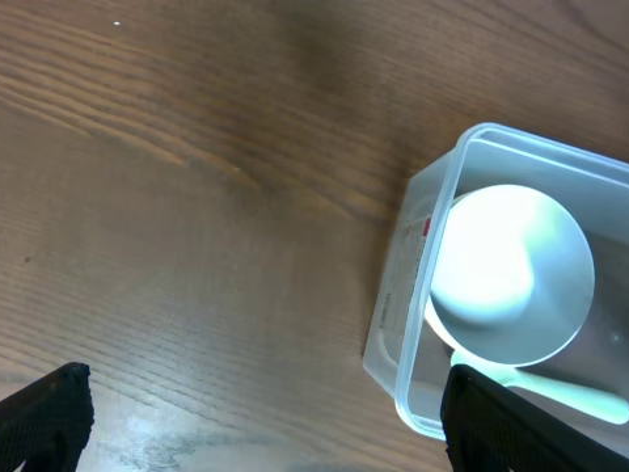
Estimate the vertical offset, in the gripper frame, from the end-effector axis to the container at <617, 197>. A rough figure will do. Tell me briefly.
Move 0.03 m down.

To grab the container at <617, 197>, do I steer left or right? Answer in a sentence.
In this image, the container at <617, 197> sits on the gripper's right.

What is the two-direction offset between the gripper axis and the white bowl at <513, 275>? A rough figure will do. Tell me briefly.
Go 0.19 m right and 0.10 m down.

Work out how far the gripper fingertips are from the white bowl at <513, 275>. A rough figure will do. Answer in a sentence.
The white bowl at <513, 275> lies roughly 0.30 m from the fingertips.

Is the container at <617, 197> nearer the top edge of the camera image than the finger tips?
Yes.

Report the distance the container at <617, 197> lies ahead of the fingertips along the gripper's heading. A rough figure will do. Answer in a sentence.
Along the gripper's pointing direction, the container at <617, 197> lies ahead of the fingertips by 0.20 m.

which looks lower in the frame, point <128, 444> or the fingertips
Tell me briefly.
In the frame, point <128, 444> appears lower than the fingertips.

